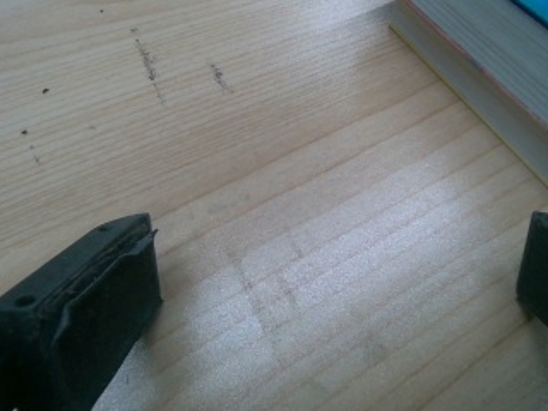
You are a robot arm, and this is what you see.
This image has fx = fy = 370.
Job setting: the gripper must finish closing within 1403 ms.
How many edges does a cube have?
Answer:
12 edges
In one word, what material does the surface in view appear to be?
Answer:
Wood
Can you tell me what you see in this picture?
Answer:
You are looking down at a light wood-grain surface with a few dark marks, with your two black gripper fingers at the sides and what looks like a thick book in the top right corner.
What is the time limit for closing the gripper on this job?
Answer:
1403 ms
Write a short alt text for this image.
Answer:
Black gripper fingers over a pale wood-grain surface, with the edge of a book at the upper right.
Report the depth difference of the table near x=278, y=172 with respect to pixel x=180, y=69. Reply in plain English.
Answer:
-2.2 cm.
